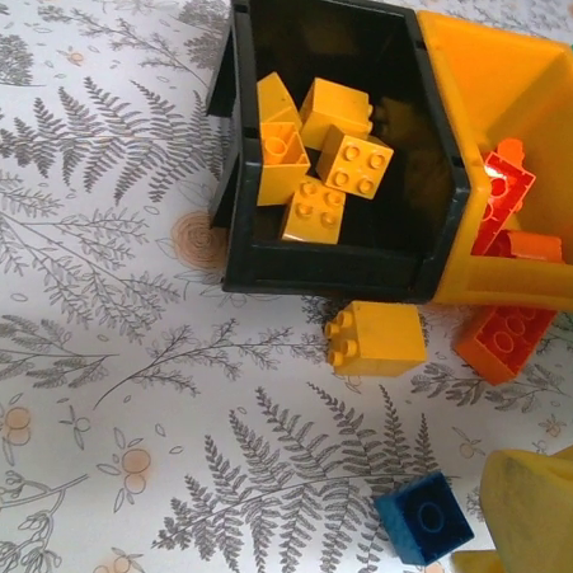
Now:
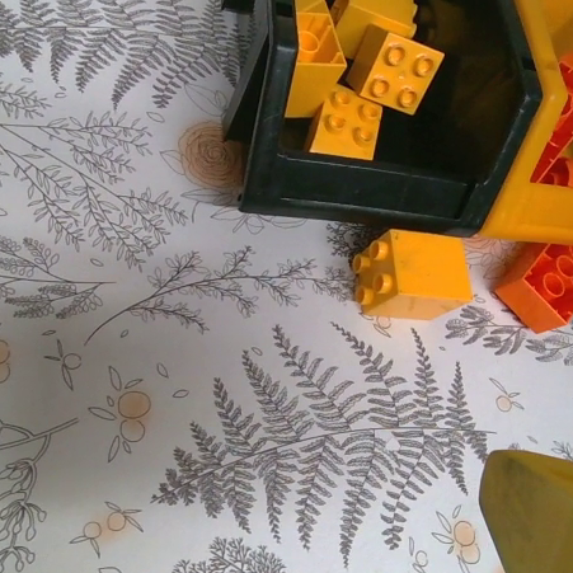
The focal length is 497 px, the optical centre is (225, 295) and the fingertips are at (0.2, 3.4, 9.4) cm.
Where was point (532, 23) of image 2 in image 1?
[460, 127]
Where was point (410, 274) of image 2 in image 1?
[371, 339]
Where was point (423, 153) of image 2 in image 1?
[384, 229]
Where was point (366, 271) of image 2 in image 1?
[336, 336]
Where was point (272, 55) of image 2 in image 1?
[243, 167]
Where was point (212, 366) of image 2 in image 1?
[203, 425]
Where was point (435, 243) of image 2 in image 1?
[392, 311]
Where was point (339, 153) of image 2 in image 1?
[306, 237]
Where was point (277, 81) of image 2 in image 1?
[247, 189]
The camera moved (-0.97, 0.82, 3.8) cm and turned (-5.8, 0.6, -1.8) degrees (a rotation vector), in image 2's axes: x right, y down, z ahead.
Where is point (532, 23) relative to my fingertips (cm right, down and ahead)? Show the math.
Match in image 1: (460, 127)
Lens distortion: small
With the camera's turn undone = (460, 127) rotated by (5.8, -0.6, 1.8) degrees = (469, 78)
Parallax in x = 469 − 532 = -63 px
Pixels from centre = 469 − 225 = 244 px
Depth = (focal length × move right − pixels from centre × move ahead) ÷ parallax = (497 × (-0.97) − 244 × 3.8) ÷ (-63) = (-482.09 − 927.2) ÷ (-63) = -1409.29 ÷ (-63) = 22.4 cm
Right of the camera ≈ 14.1 cm
Down from the camera ≈ -12.4 cm
From the fingertips = (right, down, depth) − fingertips = (14.1, -12.4, 22.4) − (0.2, 3.4, 9.4) = (13.9, -15.8, 13.0) cm
If I closed now, would that point be between the fingertips? no
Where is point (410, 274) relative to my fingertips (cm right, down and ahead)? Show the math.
Match in image 1: (371, 339)
Lens distortion: small
With the camera's turn undone = (371, 339) rotated by (5.8, -0.6, 1.8) degrees = (364, 293)
Parallax in x = 364 − 410 = -46 px
Pixels from centre = 364 − 225 = 139 px
Depth = (focal length × move right − pixels from centre × move ahead) ÷ parallax = (497 × (-0.97) − 139 × 3.8) ÷ (-46) = (-482.09 − 528.2) ÷ (-46) = -1010.29 ÷ (-46) = 22.0 cm
Right of the camera = (x − centre x) × depth ÷ focal length = (410 − 225) × 22.0 ÷ 497 = 8.2 cm
Down from the camera = (y − centre y) × depth ÷ focal length = (274 − 295) × 22.0 ÷ 497 = -0.9 cm
From the fingertips = (right, down, depth) − fingertips = (8.2, -0.9, 22.0) − (0.2, 3.4, 9.4) = (8.0, -4.3, 12.6) cm
If I closed now, would that point be between the fingertips? no
